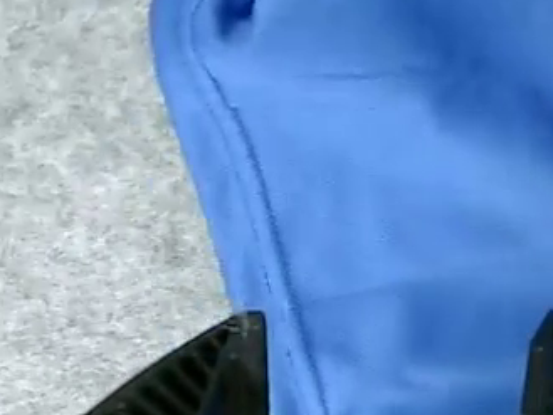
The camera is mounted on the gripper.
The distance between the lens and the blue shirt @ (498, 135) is 17 centimeters.
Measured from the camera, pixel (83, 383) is 23 centimeters away.
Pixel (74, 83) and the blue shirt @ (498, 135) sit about 11 centimeters from each other.
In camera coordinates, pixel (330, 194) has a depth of 19 centimeters.
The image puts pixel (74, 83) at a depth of 20 centimeters.
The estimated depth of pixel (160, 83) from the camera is 19 centimeters.
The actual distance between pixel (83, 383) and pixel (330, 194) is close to 10 centimeters.
